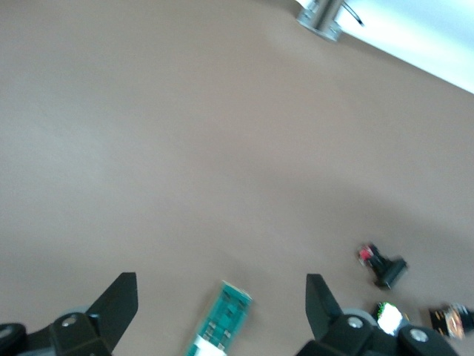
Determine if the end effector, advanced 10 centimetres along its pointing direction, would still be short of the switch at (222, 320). Yes
